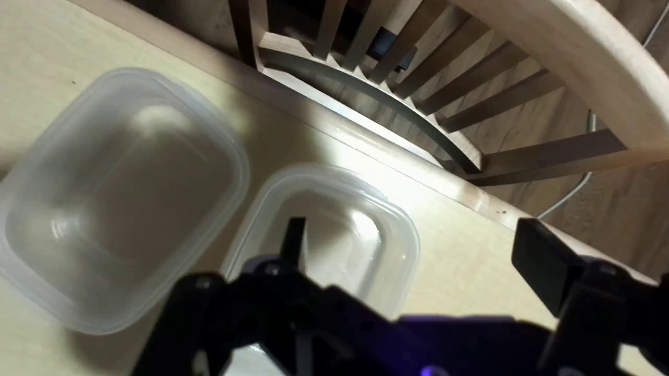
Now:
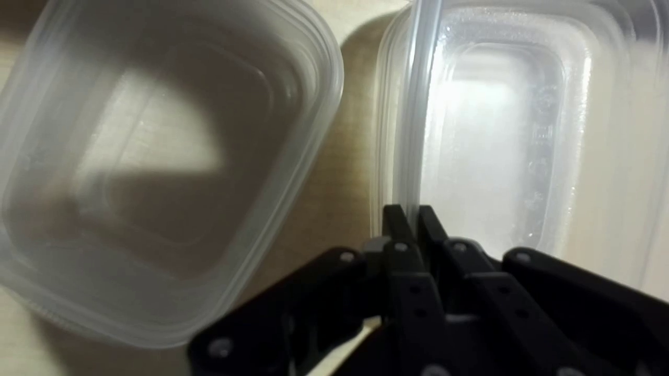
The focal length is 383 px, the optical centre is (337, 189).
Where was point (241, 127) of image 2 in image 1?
[185, 191]
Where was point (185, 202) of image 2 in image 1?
[133, 233]
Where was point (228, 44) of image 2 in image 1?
[189, 135]
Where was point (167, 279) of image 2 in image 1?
[107, 283]
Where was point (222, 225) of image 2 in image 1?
[156, 254]
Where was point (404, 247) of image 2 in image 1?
on the gripper
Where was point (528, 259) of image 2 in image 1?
on the gripper
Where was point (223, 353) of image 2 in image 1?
on the gripper
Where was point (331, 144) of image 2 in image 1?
[246, 215]
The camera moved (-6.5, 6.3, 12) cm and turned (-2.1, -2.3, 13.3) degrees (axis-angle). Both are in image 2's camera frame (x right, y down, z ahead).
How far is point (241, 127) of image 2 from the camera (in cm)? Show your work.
Match in image 1: (185, 191)
Lens distortion: small
Without the rotation = (185, 191) rotated by (2.1, 2.3, -13.3) degrees = (205, 210)
Disparity in y = 210 - 127 = 83 px
Pixels from centre = 210 - 189 = 21 px
Depth = (focal length * move down - pixels from centre * move ahead) / disparity = (383 * 6.3 - 21 * 12) / 83 = (2412.9 - 252) / 83 = 2160.9 / 83 = 26.0 cm
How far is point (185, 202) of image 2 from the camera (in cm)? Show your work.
Match in image 1: (133, 233)
Lens distortion: small
Without the rotation = (133, 233) rotated by (2.1, 2.3, -13.3) degrees = (167, 261)
Disparity in y = 261 - 202 = 59 px
Pixels from centre = 261 - 189 = 72 px
Depth = (focal length * move down - pixels from centre * move ahead) / disparity = (383 * 6.3 - 72 * 12) / 59 = (2412.9 - 864) / 59 = 1548.9 / 59 = 26.3 cm
